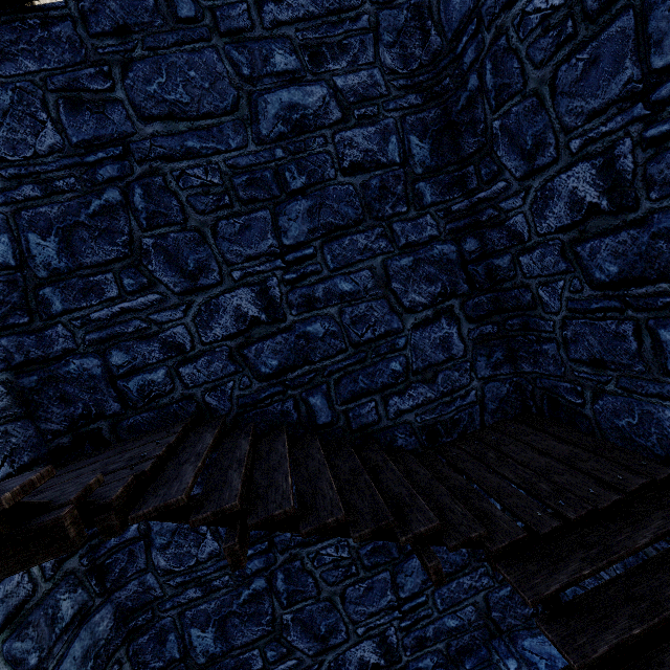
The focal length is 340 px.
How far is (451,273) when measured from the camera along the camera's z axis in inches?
181

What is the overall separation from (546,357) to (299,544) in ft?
13.1

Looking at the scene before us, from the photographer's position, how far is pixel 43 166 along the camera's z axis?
369 cm

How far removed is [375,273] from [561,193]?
212 centimetres

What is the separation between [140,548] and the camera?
406cm

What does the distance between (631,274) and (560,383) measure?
1.67 m

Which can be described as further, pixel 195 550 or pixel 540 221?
pixel 195 550

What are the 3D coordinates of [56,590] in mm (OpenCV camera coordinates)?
(-2821, 2588, 3387)

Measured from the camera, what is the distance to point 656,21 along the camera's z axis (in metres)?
2.26

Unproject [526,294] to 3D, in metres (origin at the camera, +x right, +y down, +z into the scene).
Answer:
(2.41, -0.51, 4.22)

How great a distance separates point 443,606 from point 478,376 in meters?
3.36

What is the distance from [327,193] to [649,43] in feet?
9.82

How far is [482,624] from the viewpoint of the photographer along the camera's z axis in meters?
4.95

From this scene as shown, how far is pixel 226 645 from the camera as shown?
4.30m

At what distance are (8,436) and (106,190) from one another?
2810 mm

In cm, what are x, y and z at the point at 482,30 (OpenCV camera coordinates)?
(157, -325, 358)

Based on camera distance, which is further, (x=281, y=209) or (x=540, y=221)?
(x=281, y=209)

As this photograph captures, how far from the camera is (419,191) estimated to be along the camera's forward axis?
446 cm

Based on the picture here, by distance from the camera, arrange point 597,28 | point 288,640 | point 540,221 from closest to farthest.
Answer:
point 597,28 → point 540,221 → point 288,640

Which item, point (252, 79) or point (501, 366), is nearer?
point (252, 79)

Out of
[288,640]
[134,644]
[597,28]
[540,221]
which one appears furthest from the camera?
[288,640]

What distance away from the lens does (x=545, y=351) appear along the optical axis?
421 centimetres

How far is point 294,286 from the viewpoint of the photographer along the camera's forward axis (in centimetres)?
423
